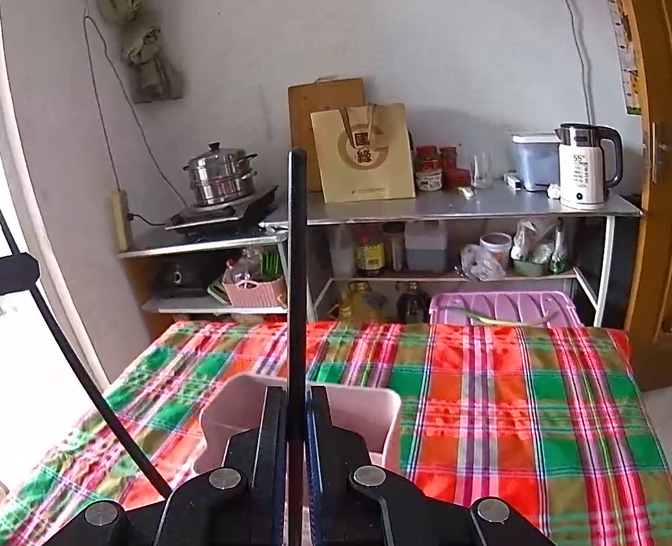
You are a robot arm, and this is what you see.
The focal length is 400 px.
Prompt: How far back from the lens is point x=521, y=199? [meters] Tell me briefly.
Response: From the lens, point x=521, y=199 is about 1.16 m away.

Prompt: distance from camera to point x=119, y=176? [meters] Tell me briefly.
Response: The camera depth at point x=119, y=176 is 1.39 m.

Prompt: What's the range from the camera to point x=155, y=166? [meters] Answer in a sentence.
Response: Relative to the camera, point x=155, y=166 sits at a depth of 1.60 m.

